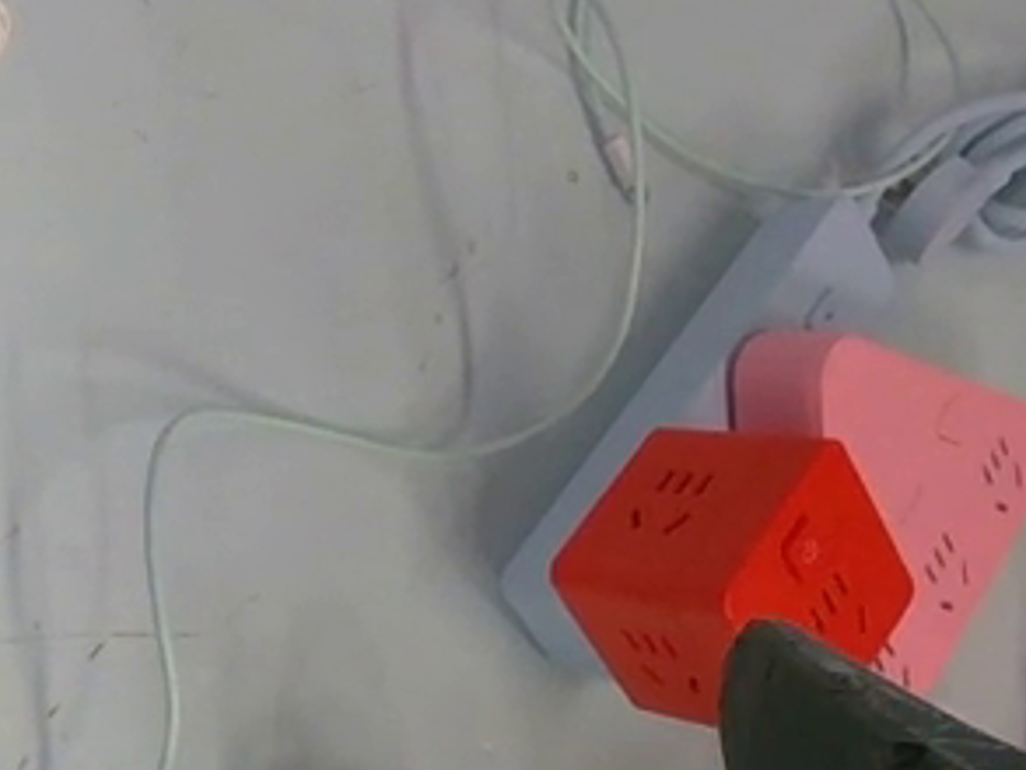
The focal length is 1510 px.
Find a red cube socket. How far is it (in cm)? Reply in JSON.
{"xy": [730, 537], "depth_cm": 36.9}
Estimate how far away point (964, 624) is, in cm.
46.9
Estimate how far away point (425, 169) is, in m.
0.458
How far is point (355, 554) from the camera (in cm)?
42.7
